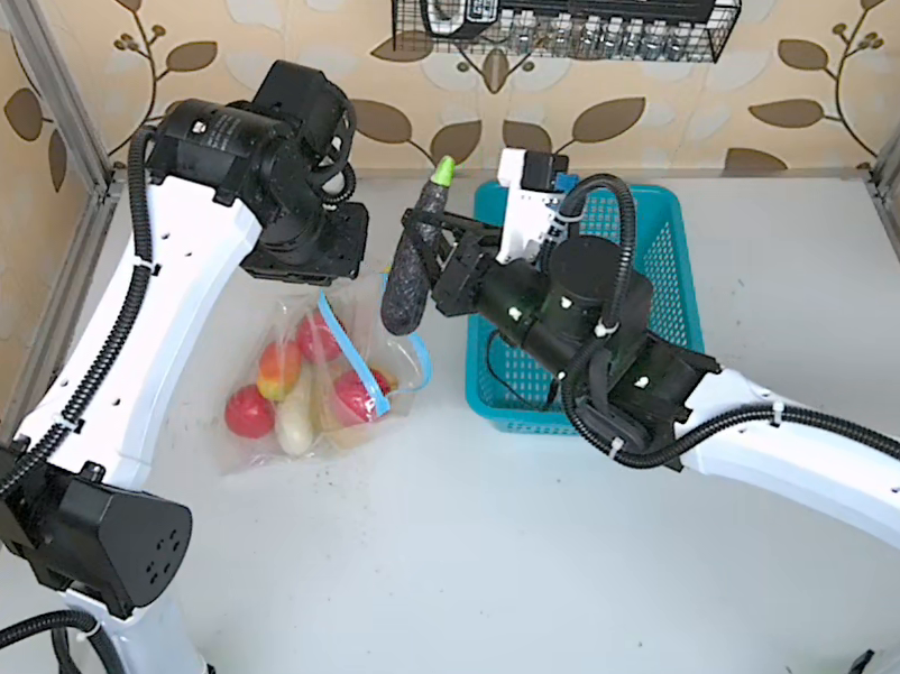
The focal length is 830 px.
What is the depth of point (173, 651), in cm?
61.3
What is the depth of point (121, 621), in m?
0.50
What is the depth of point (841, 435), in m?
0.50
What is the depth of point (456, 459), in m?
0.94
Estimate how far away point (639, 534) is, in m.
0.90
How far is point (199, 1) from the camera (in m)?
1.04
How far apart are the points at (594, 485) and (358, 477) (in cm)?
26.4
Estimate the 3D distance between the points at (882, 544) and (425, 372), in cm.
45.3
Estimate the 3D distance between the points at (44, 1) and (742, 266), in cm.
98.4
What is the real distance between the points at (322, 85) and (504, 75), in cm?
56.4
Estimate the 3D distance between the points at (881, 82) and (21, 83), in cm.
115.0
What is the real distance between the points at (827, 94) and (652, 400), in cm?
76.8
